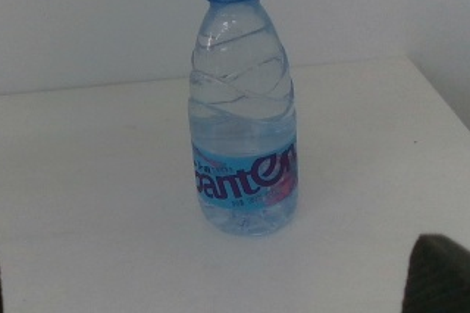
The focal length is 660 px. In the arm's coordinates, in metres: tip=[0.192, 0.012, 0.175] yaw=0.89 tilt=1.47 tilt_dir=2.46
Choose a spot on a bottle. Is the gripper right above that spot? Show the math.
Bottle: at (241, 106)
Spot straight below the gripper: below the picture
Gap right in the picture ≈ 0.028 m
Gap up in the picture ≈ 0.242 m
Picture right, in the arm's axes = (cos(yaw), sin(yaw)) = (cos(0.89), sin(0.89)) = (0.629, 0.777)
Picture up, in the arm's axes = (-sin(yaw), cos(yaw)) = (-0.777, 0.629)
Move = gap right · picture right + gap up · picture up = 0.028 · (0.629, 0.777) + 0.242 · (-0.777, 0.629) = (-0.170, 0.174) m
Goal = tip + move = (0.192, 0.012) + (-0.170, 0.174) = (0.022, 0.186) m
Length of the move = √((-0.170)² + 0.174²) = 0.243 m
Lined up (within 0.02 m)? 0.243 ≥ 0.02, so no
